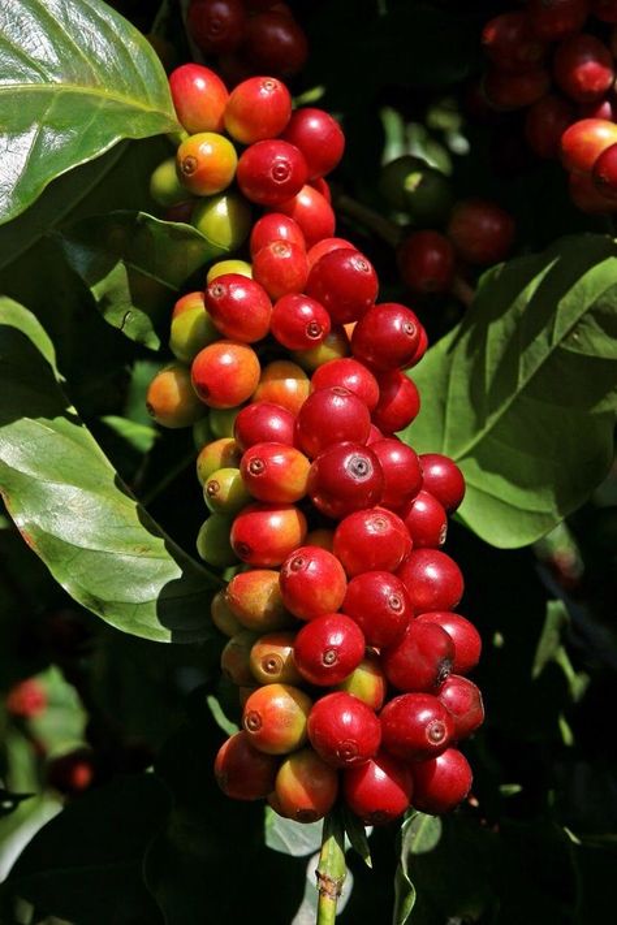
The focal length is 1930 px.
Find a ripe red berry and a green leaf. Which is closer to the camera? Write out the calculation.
Ripe red berry: pixel (379, 606), depth: about 33.0 cm
Green leaf: pixel (136, 268), depth: about 38.4 cm
Compare the depths: 33.0 < 38.4
Answer: ripe red berry
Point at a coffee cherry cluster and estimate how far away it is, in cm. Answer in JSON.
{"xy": [319, 497], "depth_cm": 34.3}
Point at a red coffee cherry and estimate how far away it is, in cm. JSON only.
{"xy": [371, 541], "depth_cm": 33.6}
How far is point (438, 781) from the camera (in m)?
0.335
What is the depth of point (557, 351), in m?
0.404
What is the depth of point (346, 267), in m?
0.362
